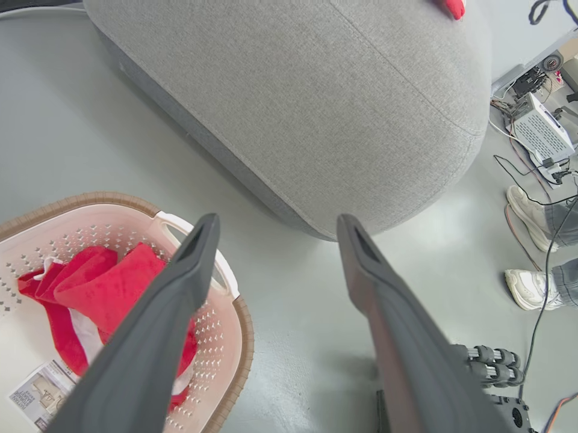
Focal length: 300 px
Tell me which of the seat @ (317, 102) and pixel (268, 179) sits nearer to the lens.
The seat @ (317, 102)
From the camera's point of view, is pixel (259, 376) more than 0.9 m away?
No
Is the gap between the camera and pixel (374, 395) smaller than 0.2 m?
No
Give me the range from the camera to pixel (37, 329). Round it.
27 cm
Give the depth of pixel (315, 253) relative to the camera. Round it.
50 cm
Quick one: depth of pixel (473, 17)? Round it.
41 cm
